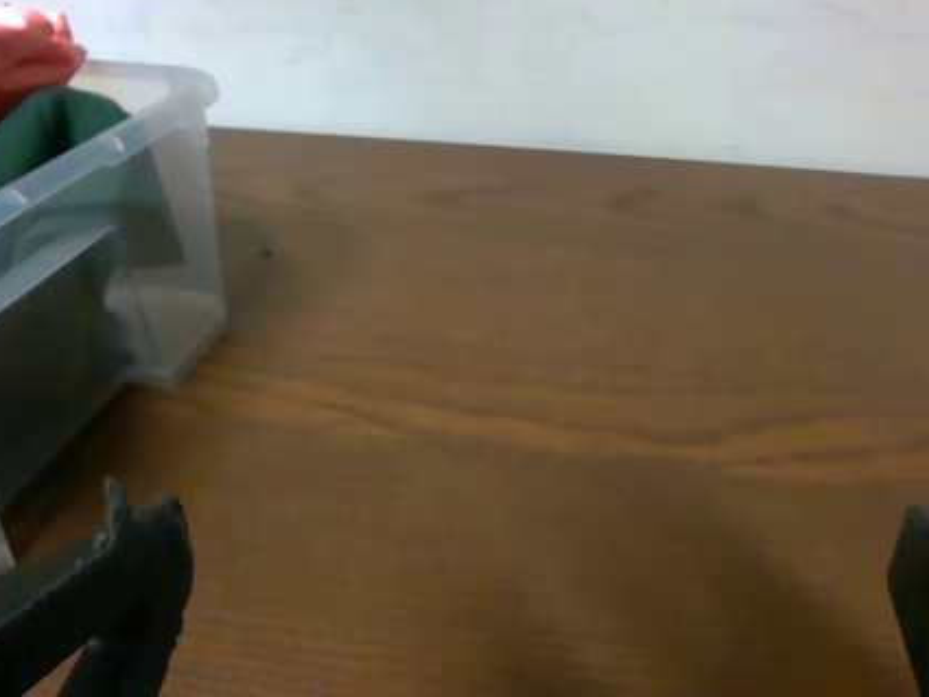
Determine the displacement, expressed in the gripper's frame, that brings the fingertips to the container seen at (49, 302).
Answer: 19.6 centimeters left, then 4.6 centimeters down, then 18.1 centimeters forward
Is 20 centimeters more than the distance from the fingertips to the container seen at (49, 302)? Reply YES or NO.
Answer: NO
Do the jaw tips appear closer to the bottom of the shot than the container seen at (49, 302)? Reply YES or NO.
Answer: YES
